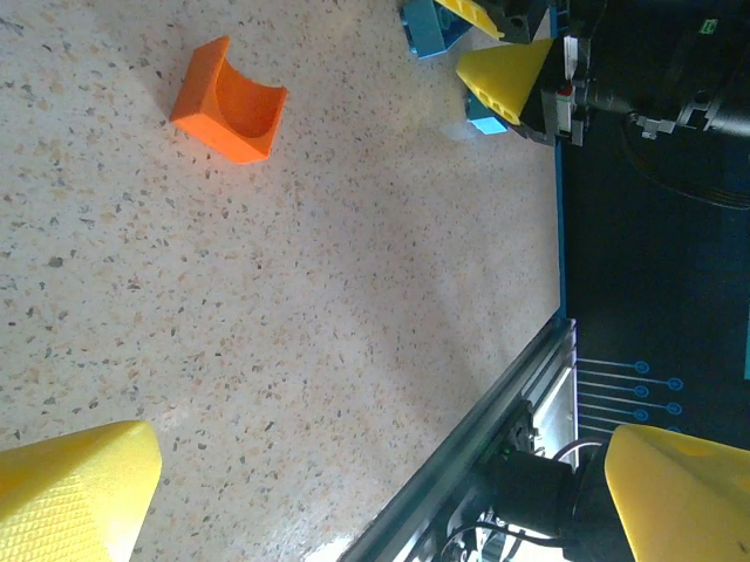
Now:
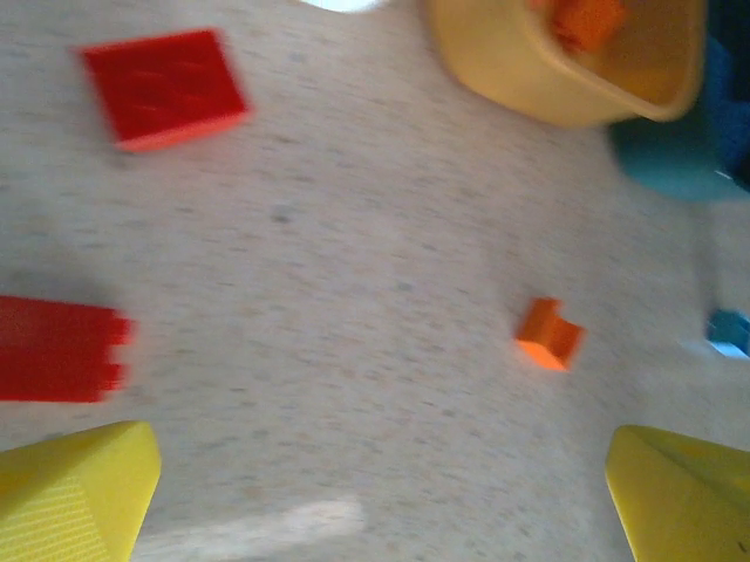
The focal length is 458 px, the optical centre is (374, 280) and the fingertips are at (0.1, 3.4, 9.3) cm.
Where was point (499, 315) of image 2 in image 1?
[123, 76]
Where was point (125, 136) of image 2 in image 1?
out of view
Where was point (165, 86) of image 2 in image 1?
out of view
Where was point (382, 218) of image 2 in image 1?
out of view
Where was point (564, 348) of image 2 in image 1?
[261, 125]
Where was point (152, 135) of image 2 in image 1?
out of view
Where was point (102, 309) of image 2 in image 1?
out of view
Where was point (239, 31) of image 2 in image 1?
out of view
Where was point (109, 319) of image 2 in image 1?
out of view
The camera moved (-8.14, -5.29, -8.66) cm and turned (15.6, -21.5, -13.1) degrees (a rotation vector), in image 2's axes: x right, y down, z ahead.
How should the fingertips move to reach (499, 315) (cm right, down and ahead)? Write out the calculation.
In image 1: (123, 76)
Lens distortion: small
Corrected for the turn = (123, 76) rotated by (-15.6, 21.5, 13.1) degrees = (356, 201)
Shift in x = 356 - 499 = -143 px
Pixels from centre = 356 - 374 = -18 px
Depth = (focal length · move right - pixels from centre · move ahead) / shift = (458 · (-8.14) - (-18) · (-8.66)) / (-143) = (-3728.12 - 155.88) / (-143) = -3884 / (-143) = 27.2 cm
Right of the camera = (x - centre x) · depth / focal length = (499 - 374) · 27.2 / 458 = 7.4 cm
Down from the camera = (y - centre y) · depth / focal length = (315 - 280) · 27.2 / 458 = 2.1 cm
From the fingertips = (right, down, depth) - fingertips = (7.4, 2.1, 27.2) - (0.1, 3.4, 9.3) = (7.3, -1.3, 17.9) cm
Between the fingers? no
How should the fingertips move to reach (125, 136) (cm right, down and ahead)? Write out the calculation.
In image 1: out of view, so can't triangulate
Estimated depth ≈ 14.8 cm
Right of the camera = (x - centre x) · depth / focal length = (125 - 374) · 14.8 / 458 = -8.0 cm
Down from the camera = (y - centre y) · depth / focal length = (136 - 280) · 14.8 / 458 = -4.7 cm
From the fingertips = (right, down, depth) - fingertips = (-8.0, -4.7, 14.8) - (0.1, 3.4, 9.3) = (-8.1, -8.1, 5.5) cm
Between the fingers? no
